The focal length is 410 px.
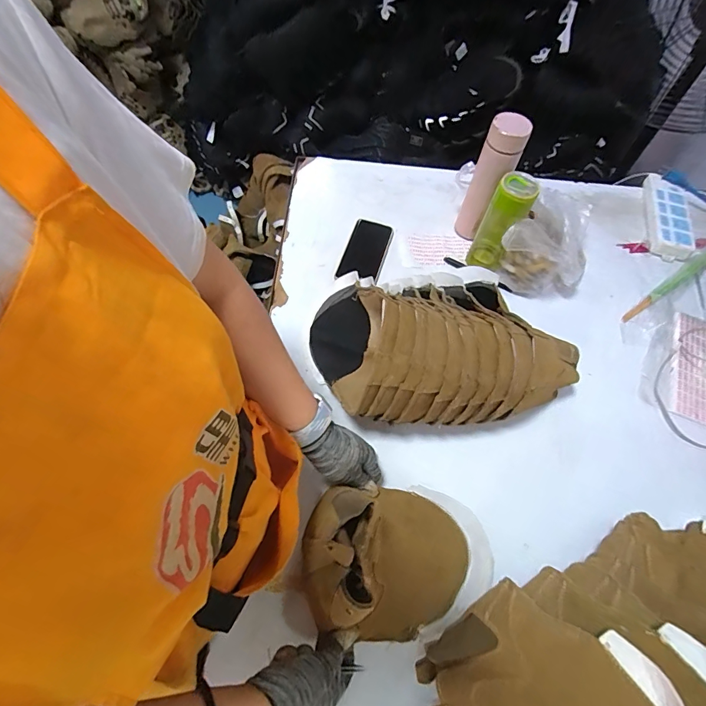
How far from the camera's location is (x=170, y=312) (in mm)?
254

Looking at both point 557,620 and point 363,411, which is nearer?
point 557,620

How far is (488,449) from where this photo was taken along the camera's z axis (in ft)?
2.13

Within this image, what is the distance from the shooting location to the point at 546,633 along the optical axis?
0.42 m

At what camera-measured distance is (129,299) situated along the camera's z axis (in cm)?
22.5

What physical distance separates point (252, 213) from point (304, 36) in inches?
26.58

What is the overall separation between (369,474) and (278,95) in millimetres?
1568

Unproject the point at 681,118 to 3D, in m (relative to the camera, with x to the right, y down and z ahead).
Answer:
(0.923, -0.660, 1.151)

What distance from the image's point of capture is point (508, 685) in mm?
425

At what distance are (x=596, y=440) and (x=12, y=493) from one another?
0.74 metres

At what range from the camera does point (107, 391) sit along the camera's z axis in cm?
21.3

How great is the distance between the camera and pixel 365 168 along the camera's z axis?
95.2 cm

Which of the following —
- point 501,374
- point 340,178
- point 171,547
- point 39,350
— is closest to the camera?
point 39,350

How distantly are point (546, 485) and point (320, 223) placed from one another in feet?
2.12

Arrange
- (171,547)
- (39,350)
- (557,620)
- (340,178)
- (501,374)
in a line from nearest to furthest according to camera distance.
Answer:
(39,350) < (171,547) < (557,620) < (501,374) < (340,178)

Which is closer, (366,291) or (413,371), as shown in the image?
(413,371)

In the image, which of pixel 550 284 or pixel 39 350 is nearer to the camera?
pixel 39 350

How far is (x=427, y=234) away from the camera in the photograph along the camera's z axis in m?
0.85

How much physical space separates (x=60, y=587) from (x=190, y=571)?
0.281 ft

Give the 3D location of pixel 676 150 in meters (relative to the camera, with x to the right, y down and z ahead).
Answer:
(0.973, -0.608, 1.230)

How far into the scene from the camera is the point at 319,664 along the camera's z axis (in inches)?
15.83

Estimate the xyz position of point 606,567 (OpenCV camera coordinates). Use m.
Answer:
(0.291, 0.247, 0.471)

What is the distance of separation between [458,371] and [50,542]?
1.467ft
